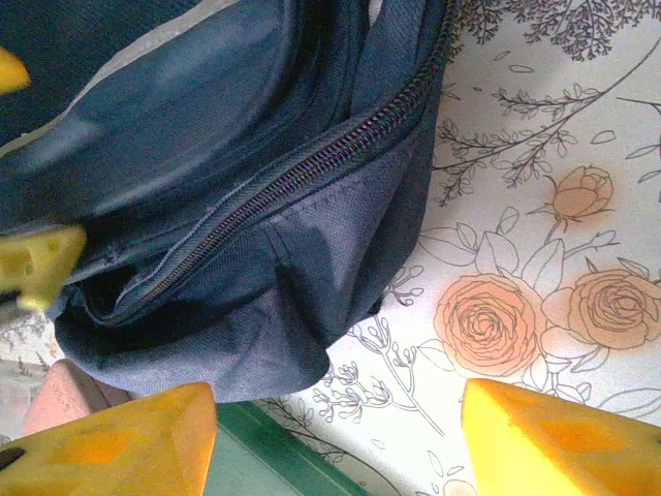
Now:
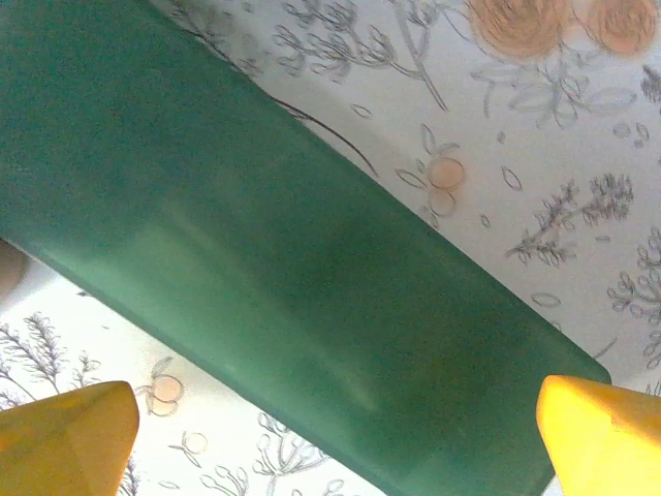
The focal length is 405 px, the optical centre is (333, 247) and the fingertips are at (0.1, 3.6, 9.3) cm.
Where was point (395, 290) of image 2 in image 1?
out of view
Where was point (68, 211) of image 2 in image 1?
out of view
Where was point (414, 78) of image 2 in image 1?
[411, 411]
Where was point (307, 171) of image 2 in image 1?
out of view
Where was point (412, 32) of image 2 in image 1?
[400, 374]
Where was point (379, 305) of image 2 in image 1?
out of view
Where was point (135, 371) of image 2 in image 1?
out of view
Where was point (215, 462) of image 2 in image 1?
out of view
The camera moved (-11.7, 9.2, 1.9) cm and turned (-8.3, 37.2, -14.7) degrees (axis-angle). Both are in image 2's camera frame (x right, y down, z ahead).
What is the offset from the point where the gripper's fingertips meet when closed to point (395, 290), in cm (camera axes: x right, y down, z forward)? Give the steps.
Match in image 1: out of view, so can't triangulate
Depth ≈ 11.3 cm
Right of the camera = (x - centre x) × depth / focal length = (395 - 333) × 11.3 / 405 = 1.7 cm
Down from the camera = (y - centre y) × depth / focal length = (290 - 247) × 11.3 / 405 = 1.2 cm
Offset = (right, down, depth) - fingertips = (1.7, 1.2, 11.3) - (0.1, 3.6, 9.3) = (1.6, -2.4, 2.0) cm
Would the fingertips close on that exact spot? no
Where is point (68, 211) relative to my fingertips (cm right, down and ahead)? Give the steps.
Match in image 1: out of view, so can't triangulate
Depth ≈ 10.0 cm
Right of the camera = (x - centre x) × depth / focal length = (68 - 333) × 10.0 / 405 = -6.5 cm
Down from the camera = (y - centre y) × depth / focal length = (211 - 247) × 10.0 / 405 = -0.9 cm
Offset = (right, down, depth) - fingertips = (-6.5, -0.9, 10.0) - (0.1, 3.6, 9.3) = (-6.6, -4.5, 0.7) cm
Would the fingertips close on that exact spot? no
